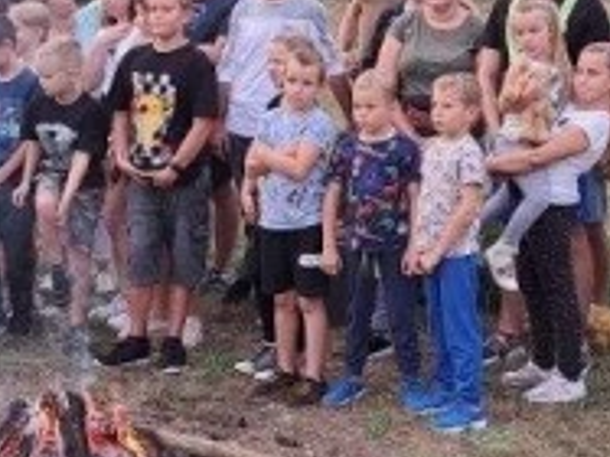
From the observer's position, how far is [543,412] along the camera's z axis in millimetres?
6909

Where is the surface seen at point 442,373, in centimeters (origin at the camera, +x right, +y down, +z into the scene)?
(53, 55, 697)

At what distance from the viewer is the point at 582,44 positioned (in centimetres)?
764

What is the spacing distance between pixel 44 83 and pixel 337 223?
1593 mm

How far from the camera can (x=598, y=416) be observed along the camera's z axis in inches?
269

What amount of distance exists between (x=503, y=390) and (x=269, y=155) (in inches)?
52.2

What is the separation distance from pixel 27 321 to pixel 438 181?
2.40m

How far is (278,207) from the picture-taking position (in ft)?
23.7

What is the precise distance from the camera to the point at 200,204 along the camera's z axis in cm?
772

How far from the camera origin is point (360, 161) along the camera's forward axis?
6.96 metres

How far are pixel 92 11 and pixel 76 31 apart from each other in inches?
20.7

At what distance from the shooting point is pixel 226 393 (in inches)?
287

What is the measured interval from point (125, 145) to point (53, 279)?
1676mm

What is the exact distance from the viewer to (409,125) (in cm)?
726

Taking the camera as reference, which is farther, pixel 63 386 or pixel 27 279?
pixel 27 279

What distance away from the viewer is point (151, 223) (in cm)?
770

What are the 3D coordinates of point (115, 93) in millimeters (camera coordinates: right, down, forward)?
(-803, -577, 7740)

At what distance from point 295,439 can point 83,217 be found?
73.4 inches

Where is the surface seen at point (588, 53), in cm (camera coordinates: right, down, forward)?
(111, -68, 706)
